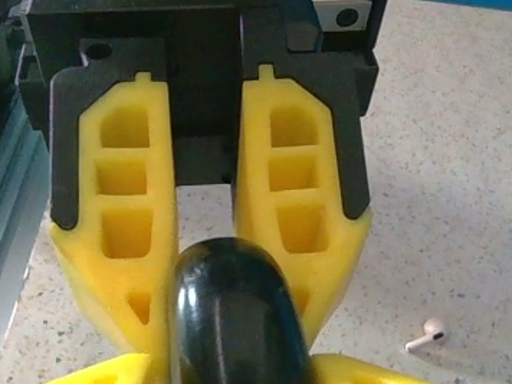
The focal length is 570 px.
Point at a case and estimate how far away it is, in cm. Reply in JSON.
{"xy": [243, 374], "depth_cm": 7.8}
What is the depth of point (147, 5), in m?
0.137
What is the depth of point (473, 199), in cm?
45.5
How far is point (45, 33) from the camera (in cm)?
13.7
